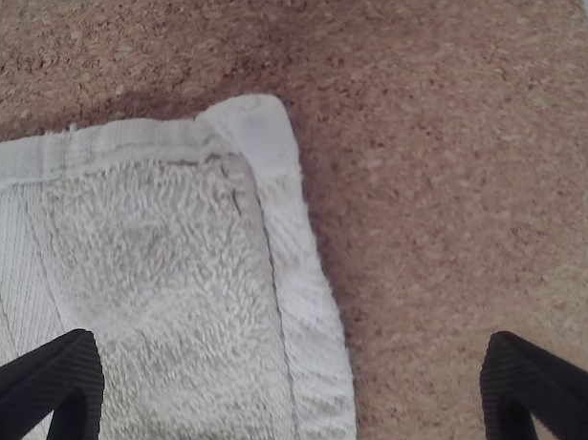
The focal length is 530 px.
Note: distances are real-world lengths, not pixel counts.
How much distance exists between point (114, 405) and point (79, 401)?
36 mm

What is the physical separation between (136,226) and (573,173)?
9.6 cm

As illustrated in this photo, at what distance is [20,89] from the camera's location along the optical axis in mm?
102

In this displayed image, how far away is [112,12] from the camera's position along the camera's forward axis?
9.7 cm

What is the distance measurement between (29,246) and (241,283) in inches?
2.08

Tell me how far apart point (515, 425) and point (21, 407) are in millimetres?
86

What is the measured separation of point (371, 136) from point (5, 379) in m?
0.080

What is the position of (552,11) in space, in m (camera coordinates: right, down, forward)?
(0.056, -0.046, 0.092)

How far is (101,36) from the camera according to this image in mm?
99

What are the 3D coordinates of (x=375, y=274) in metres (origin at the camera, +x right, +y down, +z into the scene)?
(0.017, 0.011, 0.109)

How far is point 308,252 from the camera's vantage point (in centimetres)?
10.6

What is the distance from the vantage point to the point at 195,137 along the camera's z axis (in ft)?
0.335

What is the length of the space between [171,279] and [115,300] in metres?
0.016

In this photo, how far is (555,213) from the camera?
104mm

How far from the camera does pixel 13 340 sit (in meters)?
0.118

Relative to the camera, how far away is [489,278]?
0.356 feet

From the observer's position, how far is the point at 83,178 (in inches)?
4.14

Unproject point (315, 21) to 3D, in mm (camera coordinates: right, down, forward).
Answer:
(4, -39, 96)
